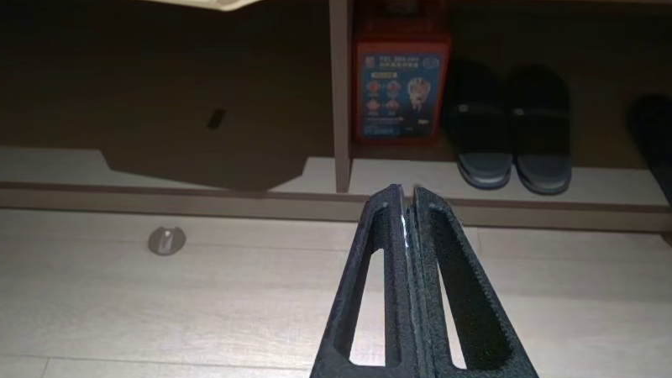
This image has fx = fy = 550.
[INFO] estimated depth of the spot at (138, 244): 88 centimetres
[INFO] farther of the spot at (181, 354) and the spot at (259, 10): the spot at (259, 10)
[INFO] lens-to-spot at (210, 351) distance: 76 centimetres
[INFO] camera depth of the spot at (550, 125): 88 centimetres
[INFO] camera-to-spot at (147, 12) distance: 113 centimetres
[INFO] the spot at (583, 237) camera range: 87 centimetres
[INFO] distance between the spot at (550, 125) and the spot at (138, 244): 69 centimetres
